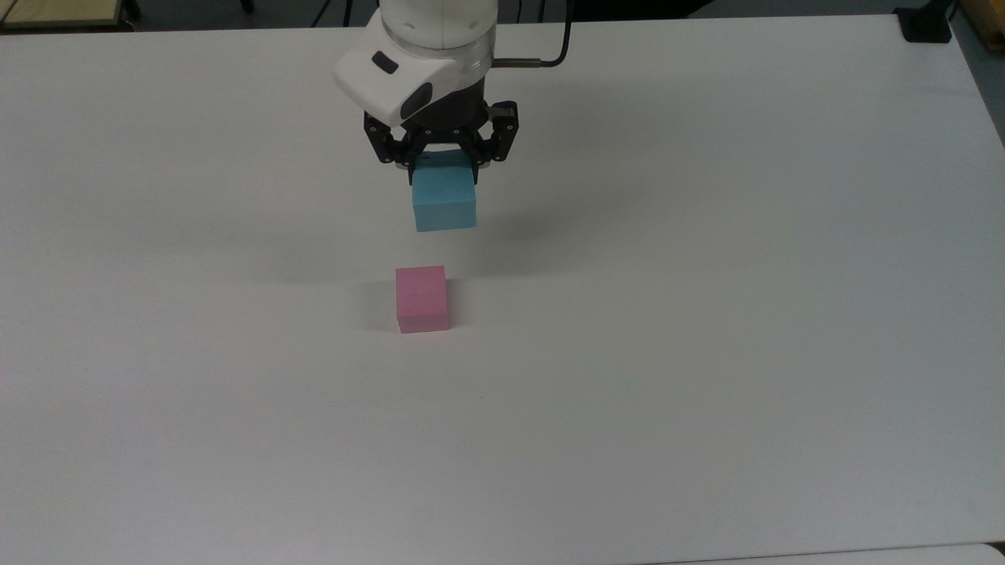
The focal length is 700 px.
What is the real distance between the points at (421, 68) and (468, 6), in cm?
5.7
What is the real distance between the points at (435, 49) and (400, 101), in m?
0.04
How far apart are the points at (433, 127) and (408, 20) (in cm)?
11.7
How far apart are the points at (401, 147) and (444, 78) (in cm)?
16.5
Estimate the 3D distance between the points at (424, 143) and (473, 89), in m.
0.09
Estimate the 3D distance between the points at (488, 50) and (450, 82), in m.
0.04
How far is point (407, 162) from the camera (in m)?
0.68
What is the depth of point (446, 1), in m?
0.46
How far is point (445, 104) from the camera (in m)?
0.57
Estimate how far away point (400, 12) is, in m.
0.49
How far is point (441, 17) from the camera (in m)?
0.48
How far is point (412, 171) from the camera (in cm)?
69.1
